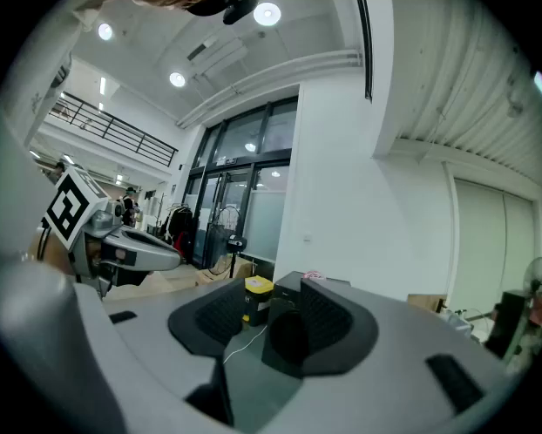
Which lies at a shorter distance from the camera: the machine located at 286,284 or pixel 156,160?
The machine located at 286,284.
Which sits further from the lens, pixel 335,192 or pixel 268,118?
Pixel 268,118.
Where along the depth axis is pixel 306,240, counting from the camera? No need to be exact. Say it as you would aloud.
One hundred sixty-three centimetres.
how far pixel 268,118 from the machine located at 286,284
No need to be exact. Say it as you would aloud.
Three hundred eighty-two centimetres.
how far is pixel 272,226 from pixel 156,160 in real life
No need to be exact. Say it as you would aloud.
Five hundred fifteen centimetres.
